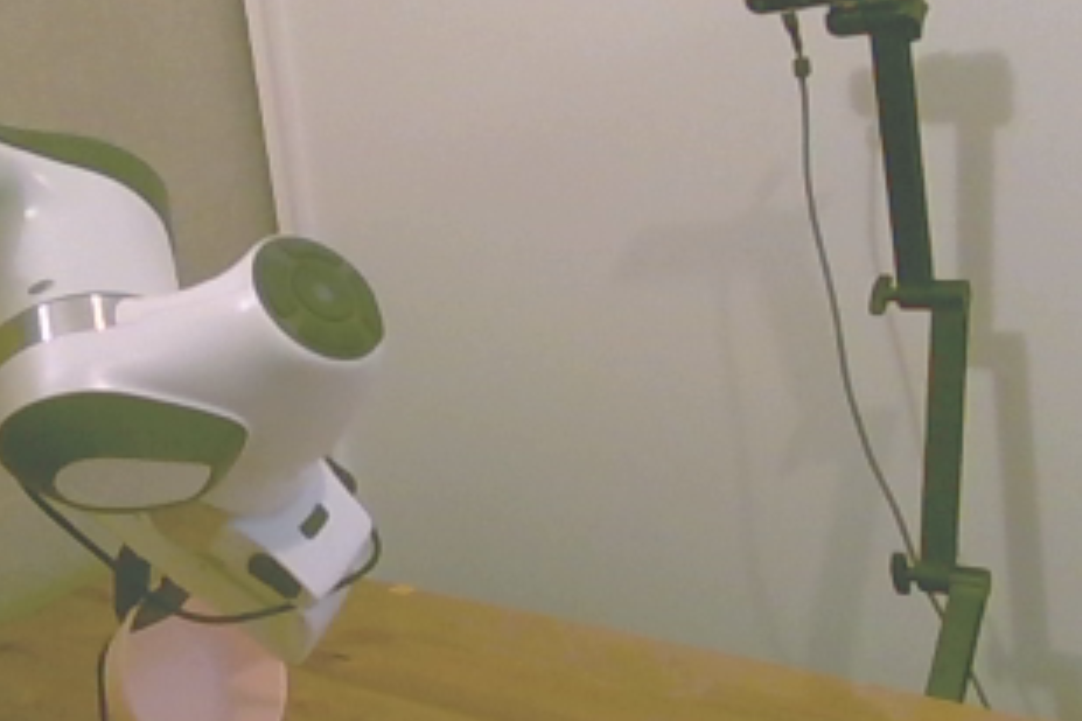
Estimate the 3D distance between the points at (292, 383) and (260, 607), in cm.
20.1
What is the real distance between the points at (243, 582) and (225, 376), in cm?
19.6
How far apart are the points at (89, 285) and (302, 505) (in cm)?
18.1
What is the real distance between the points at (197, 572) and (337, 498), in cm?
9.7
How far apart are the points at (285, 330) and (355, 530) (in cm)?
17.9
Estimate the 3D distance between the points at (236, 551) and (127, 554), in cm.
12.7
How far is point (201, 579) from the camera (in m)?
0.773
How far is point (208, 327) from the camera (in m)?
0.594
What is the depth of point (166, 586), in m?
0.809
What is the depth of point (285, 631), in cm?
76.4
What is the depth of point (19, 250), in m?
0.617
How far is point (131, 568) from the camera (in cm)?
81.7
